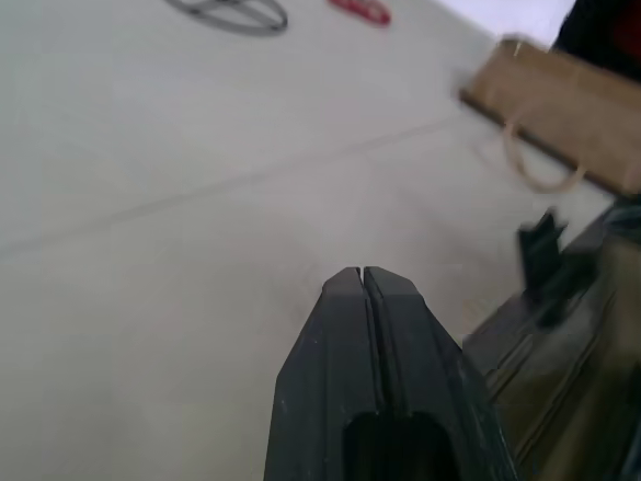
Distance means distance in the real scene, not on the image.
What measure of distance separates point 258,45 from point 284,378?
39.5cm

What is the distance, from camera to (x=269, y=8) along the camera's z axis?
0.479m

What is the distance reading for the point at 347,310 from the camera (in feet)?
0.242

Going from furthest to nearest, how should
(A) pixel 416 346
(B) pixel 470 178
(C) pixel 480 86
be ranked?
(C) pixel 480 86 > (B) pixel 470 178 > (A) pixel 416 346

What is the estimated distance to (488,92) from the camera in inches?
18.12

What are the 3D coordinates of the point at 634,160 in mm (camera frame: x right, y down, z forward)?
(309, -79, 420)

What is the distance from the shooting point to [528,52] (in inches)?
19.04

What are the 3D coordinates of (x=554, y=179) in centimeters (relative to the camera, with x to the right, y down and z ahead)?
(22.3, -5.9, 41.0)

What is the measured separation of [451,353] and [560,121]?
46.0 centimetres

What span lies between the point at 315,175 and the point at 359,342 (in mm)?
219

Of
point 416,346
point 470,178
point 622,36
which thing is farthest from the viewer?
point 622,36

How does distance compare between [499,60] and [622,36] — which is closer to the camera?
[499,60]

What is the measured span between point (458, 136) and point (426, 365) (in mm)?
383

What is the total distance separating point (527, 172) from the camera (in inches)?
15.81

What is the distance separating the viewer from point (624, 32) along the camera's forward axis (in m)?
0.850

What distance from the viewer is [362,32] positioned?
1.747ft

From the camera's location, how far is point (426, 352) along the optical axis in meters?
0.065

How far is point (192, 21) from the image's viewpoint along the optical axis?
0.390 meters

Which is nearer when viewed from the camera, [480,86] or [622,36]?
[480,86]

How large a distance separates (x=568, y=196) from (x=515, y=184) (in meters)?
0.060

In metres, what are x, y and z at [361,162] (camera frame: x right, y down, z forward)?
(0.029, -0.055, 0.310)

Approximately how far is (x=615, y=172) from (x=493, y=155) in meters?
0.122

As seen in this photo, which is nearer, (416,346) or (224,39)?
(416,346)
